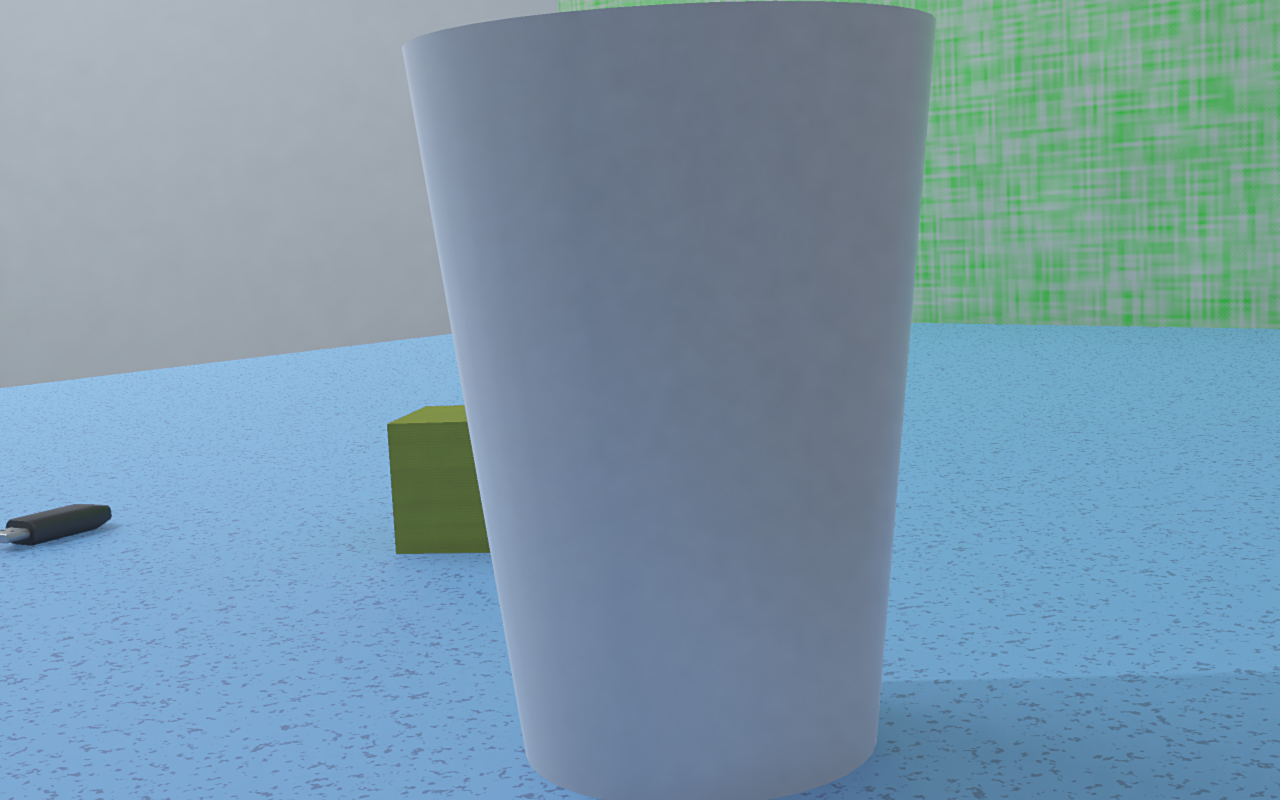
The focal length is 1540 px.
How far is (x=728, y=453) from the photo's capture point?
194mm

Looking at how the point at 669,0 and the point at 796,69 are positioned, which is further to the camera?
the point at 669,0

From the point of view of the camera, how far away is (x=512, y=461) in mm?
206

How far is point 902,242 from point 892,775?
0.241 ft

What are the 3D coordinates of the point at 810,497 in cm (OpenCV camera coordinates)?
(2.2, 1.3, 20.0)

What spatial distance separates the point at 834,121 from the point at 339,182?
275.8 cm

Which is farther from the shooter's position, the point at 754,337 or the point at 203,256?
the point at 203,256

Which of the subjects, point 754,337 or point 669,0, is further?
point 669,0

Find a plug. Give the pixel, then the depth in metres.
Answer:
[55, 524], 0.406 metres

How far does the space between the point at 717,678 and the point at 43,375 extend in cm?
291.1

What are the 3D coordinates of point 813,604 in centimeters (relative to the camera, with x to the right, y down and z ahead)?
(2.3, 2.7, 20.3)

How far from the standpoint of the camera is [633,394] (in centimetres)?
19.3

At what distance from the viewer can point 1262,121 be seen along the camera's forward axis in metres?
0.80

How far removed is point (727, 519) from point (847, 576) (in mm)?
21

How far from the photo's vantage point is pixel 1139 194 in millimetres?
854

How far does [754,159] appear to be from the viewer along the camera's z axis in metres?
0.19

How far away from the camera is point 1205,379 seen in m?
0.62

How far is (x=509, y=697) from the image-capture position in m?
0.26
